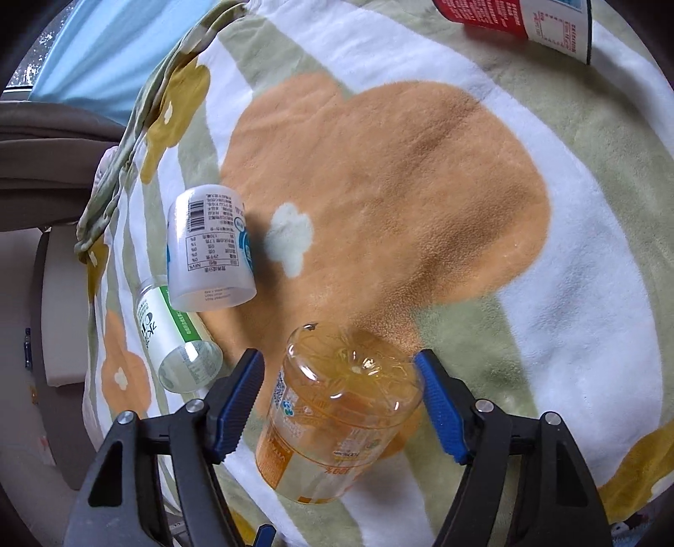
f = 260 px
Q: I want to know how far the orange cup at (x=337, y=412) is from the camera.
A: 0.083 metres
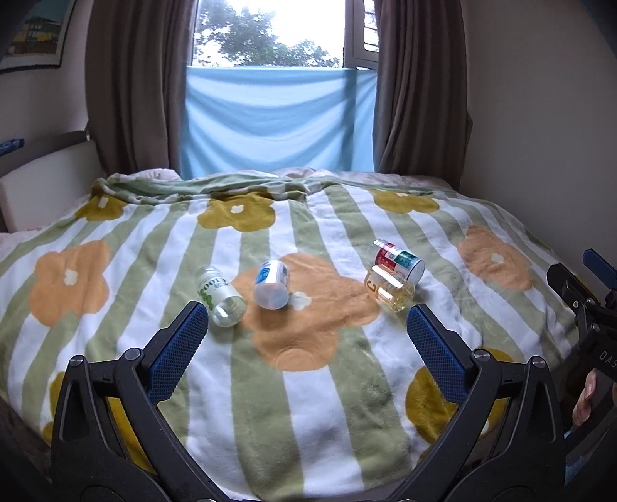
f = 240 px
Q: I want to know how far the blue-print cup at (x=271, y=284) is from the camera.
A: 0.395 metres
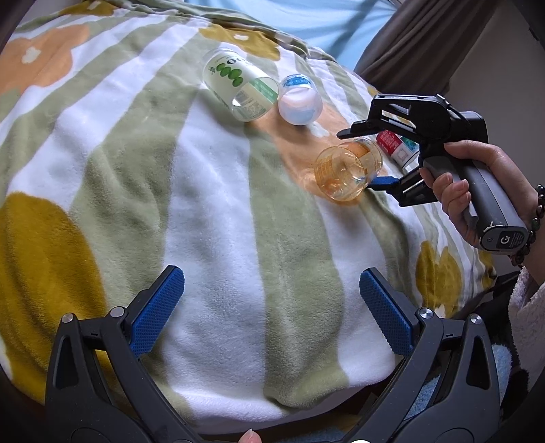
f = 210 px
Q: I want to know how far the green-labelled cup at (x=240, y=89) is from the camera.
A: 0.194 metres
